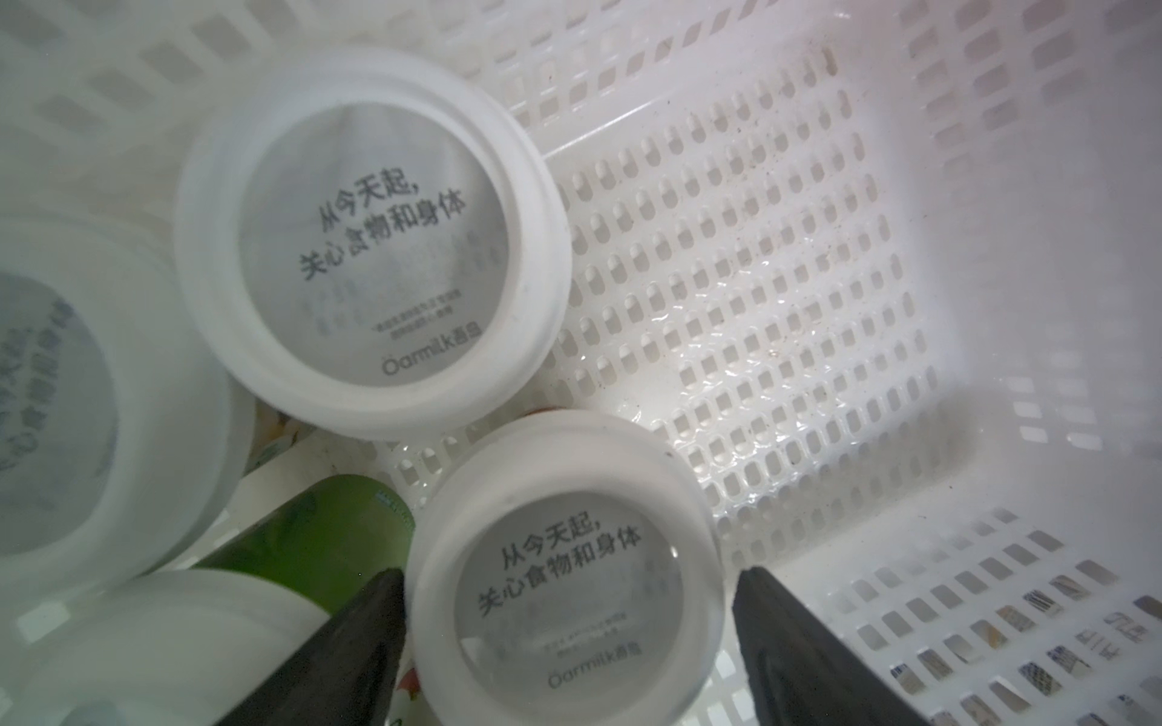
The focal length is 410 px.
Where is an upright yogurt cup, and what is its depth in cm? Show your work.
Position in the image: (567, 628)
Endpoints: (407, 567), (722, 567)
Size in the image = 722 - 407 = 315 px
Physical size ~ 6.7 cm
Depth = focal length * physical size / size in the image = 410 * 6.7 / 315 = 8.7 cm
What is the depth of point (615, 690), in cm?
9.3
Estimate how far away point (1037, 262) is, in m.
0.144
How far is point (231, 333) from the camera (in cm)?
7.3
